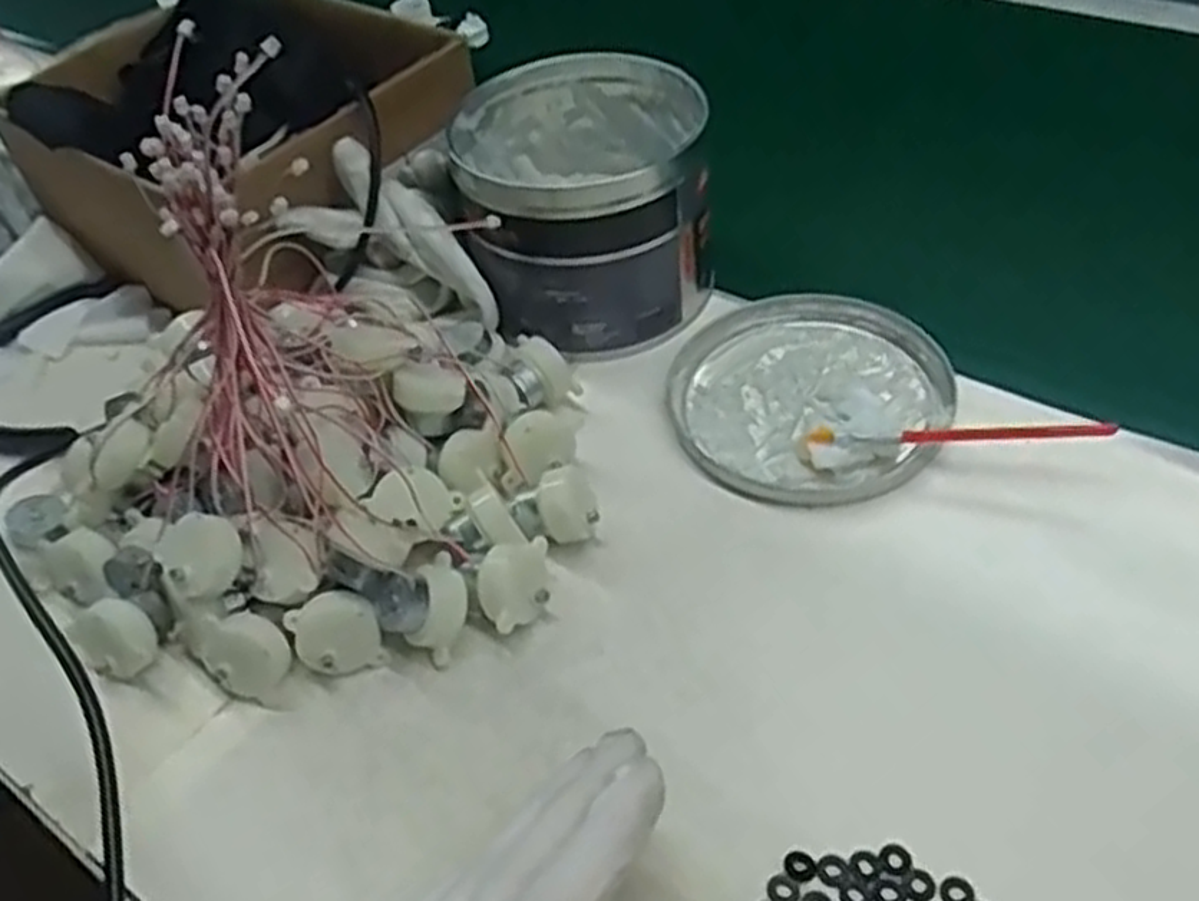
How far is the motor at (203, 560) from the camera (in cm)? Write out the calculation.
Endpoints: (153, 554), (243, 554)
Physical size ~ 3.6 cm
Apparent size = 243 - 153 = 90 px
Focal length ~ 1020 px
Distance from the camera = focal length * physical size / apparent size = 1020 * 3.6 / 90 = 40.8 cm
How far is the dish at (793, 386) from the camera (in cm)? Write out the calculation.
Endpoints: (666, 399), (957, 399)
Physical size ~ 13.9 cm
Apparent size = 957 - 666 = 291 px
Distance from the camera = focal length * physical size / apparent size = 1020 * 13.9 / 291 = 48.7 cm
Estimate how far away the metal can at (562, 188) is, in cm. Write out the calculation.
Endpoints: (578, 53), (578, 359)
Physical size ~ 15.9 cm
Apparent size = 359 - 53 = 306 px
Distance from the camera = focal length * physical size / apparent size = 1020 * 15.9 / 306 = 53.0 cm
